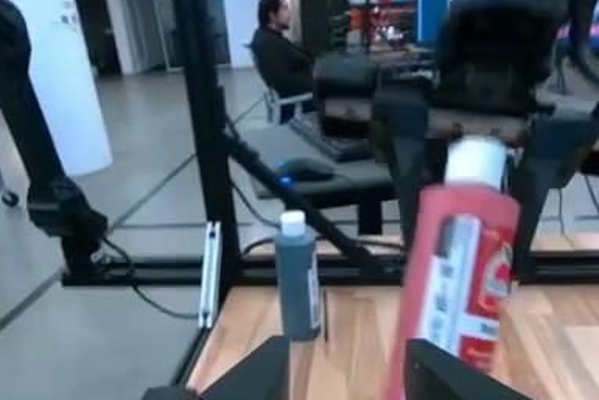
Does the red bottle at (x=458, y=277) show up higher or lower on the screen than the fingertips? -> higher
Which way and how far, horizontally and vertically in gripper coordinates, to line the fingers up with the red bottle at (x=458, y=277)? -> 2.5 in right, then 1.3 in down
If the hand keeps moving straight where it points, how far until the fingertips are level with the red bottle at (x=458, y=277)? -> 5.1 in
